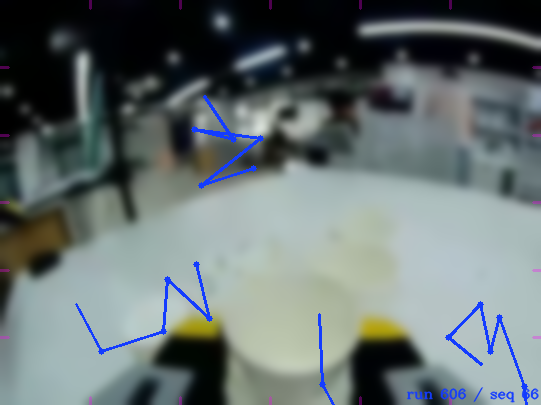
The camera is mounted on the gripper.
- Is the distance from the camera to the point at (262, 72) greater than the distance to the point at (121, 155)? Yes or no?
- Yes
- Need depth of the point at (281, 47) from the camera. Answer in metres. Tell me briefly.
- About 3.52 m from the camera.
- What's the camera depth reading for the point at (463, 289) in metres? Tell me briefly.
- Close to 0.20 m.
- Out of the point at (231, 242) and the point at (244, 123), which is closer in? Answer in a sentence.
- The point at (231, 242) is nearer the lens.
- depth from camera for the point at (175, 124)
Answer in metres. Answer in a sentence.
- It's about 5.64 m away.
